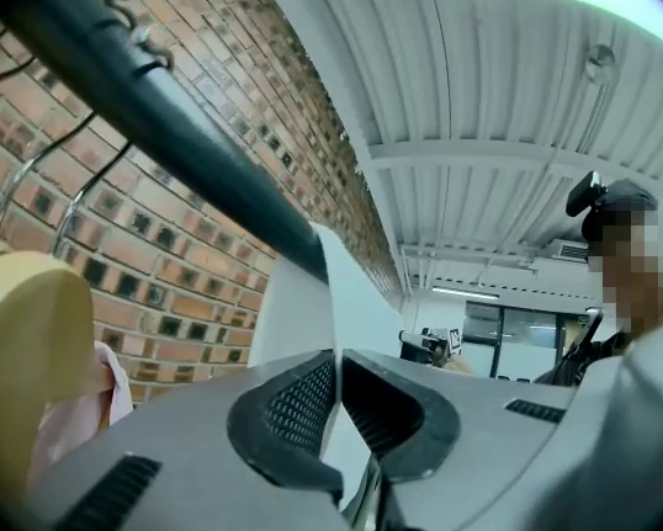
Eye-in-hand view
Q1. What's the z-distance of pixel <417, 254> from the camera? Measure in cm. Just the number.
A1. 244.1

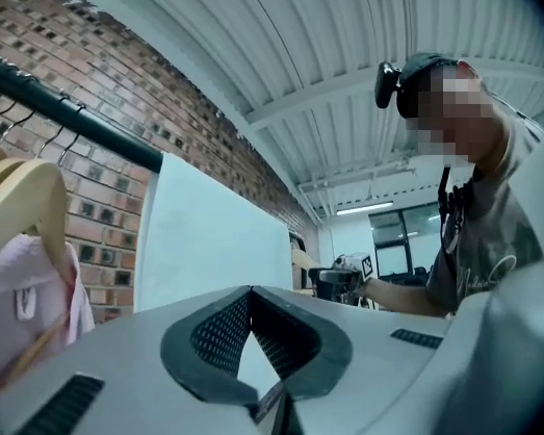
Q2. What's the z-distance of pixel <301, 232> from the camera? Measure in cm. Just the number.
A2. 253.0

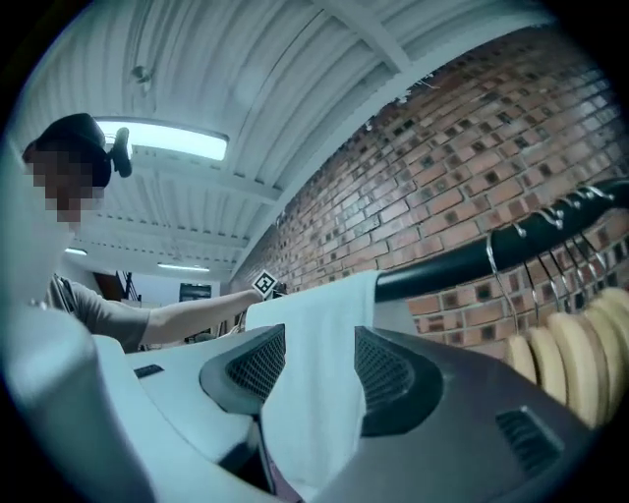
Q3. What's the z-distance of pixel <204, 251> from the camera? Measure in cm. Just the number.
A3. 299.0

